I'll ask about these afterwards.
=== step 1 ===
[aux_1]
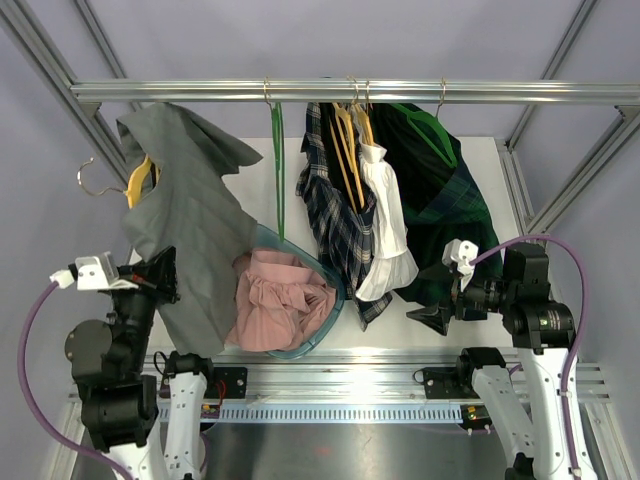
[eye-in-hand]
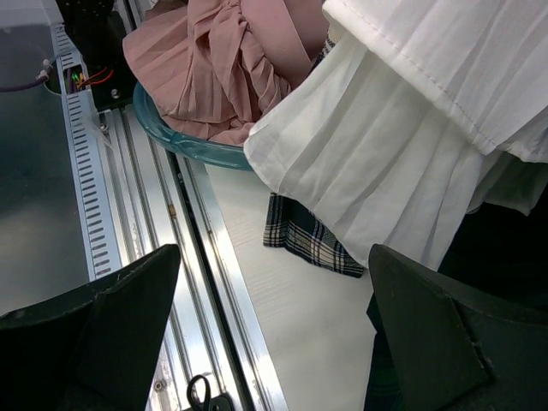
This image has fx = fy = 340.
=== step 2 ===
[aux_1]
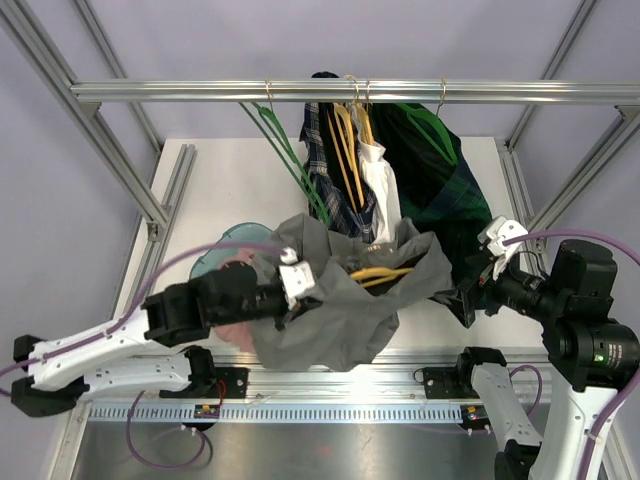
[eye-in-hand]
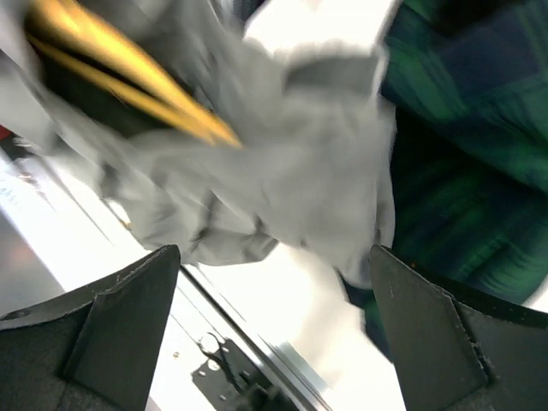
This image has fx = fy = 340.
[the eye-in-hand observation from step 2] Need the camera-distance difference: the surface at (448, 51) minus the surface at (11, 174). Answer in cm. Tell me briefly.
I'd say -31.8 centimetres.
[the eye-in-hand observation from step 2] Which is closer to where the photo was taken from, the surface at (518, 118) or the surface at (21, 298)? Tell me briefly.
The surface at (518, 118) is closer.
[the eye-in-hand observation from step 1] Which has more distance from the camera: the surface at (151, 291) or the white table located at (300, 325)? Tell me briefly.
The white table located at (300, 325) sits farther back.
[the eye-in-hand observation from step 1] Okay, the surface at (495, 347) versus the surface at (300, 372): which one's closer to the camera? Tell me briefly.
The surface at (495, 347), I think.
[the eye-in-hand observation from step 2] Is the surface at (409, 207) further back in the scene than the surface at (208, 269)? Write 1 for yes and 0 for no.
0
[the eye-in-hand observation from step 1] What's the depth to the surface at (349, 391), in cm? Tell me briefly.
Looks like 33.5 centimetres.
